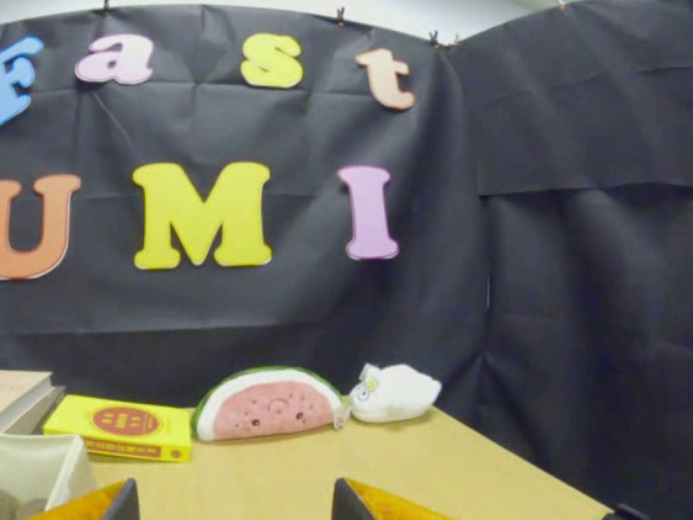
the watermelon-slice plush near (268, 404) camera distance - 27 inches
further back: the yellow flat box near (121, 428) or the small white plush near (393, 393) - The small white plush
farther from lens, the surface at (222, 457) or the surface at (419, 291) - The surface at (419, 291)
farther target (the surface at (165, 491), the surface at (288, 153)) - The surface at (288, 153)
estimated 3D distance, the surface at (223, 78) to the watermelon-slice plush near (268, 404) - 41 inches
